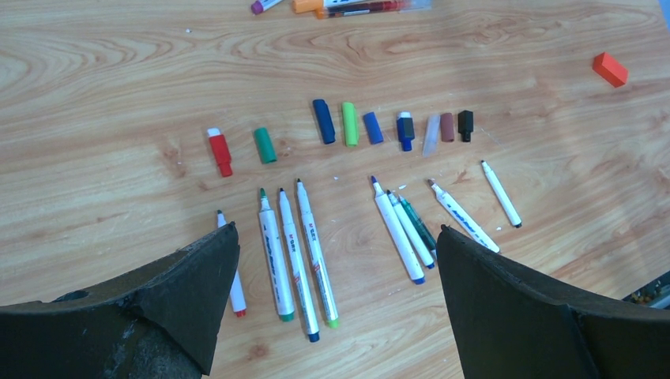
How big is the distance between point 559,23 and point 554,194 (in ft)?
0.821

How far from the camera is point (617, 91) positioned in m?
0.489

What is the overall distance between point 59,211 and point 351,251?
22.8 centimetres

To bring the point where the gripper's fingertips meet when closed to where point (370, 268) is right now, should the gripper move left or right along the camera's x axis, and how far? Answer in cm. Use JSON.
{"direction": "right", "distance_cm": 2.8}

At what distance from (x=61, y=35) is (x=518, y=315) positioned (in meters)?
0.354

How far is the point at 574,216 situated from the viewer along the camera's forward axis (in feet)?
1.375

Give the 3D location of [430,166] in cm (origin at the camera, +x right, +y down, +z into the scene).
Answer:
(9.3, -2.8, 35.9)

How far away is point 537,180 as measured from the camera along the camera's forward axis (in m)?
0.408

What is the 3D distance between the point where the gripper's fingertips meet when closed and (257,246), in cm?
15.7

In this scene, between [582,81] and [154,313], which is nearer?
[154,313]

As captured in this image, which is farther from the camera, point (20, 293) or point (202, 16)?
point (202, 16)

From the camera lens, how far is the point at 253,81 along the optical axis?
12.20 inches

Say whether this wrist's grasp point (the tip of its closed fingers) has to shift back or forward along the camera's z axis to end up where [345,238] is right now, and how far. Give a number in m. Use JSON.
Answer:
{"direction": "forward", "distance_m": 0.166}

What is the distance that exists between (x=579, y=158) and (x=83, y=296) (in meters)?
0.522

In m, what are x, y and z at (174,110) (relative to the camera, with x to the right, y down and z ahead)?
(-0.139, -0.068, 0.283)

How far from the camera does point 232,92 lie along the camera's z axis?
0.991ft

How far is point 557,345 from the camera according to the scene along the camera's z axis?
0.068 m

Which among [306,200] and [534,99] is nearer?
[306,200]

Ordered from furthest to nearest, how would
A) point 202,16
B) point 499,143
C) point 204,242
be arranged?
point 499,143 > point 202,16 > point 204,242

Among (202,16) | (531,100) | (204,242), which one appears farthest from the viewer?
(531,100)

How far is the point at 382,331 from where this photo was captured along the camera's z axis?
313 millimetres

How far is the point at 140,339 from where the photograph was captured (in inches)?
2.97

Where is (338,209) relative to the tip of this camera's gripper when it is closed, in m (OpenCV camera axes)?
(-0.001, -0.002, 0.168)

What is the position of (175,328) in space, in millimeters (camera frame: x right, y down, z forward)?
(-44, 36, 91)

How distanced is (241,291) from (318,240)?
0.249 ft

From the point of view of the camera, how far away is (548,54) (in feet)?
1.486

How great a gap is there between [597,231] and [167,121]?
50.2cm
